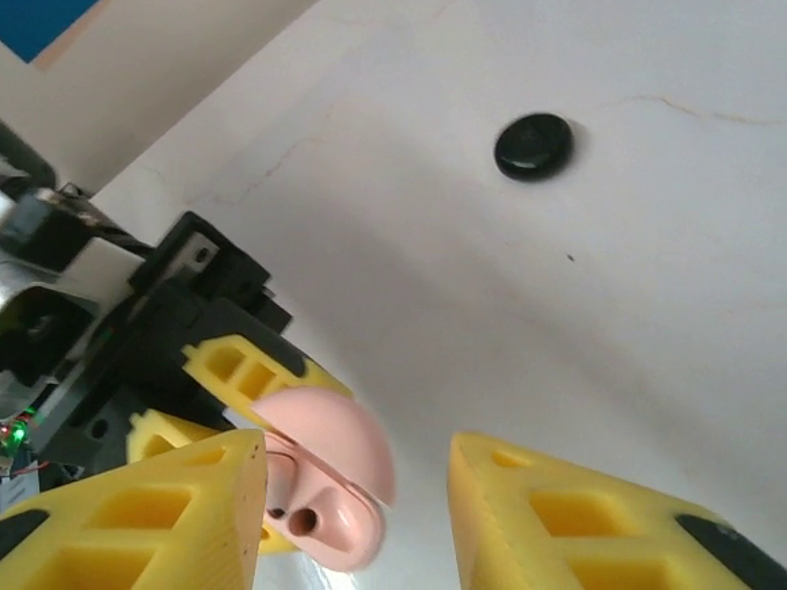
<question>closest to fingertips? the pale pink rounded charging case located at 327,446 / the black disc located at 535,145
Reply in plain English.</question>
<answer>The pale pink rounded charging case is nearer.</answer>
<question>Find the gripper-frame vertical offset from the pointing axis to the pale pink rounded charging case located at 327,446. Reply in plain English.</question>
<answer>The gripper should go 2.7 cm down.</answer>
